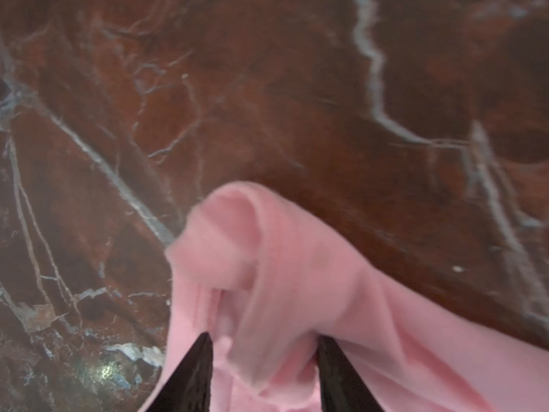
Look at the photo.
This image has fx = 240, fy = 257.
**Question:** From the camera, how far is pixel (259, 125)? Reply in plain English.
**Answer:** About 87 mm.

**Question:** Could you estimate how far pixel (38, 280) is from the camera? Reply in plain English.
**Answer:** 133 mm or so.

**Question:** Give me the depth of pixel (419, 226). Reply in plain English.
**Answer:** It's roughly 82 mm from the lens.

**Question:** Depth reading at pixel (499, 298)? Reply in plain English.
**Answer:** Approximately 81 mm.

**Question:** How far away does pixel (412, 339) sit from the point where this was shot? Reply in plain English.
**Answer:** Maybe 86 mm.

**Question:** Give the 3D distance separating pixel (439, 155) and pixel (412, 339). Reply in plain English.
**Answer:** Best guess: 58 mm.

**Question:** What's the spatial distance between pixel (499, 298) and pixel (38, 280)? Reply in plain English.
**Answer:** It comes to 215 mm.

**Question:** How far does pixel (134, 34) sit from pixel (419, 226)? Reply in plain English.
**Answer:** Approximately 121 mm.

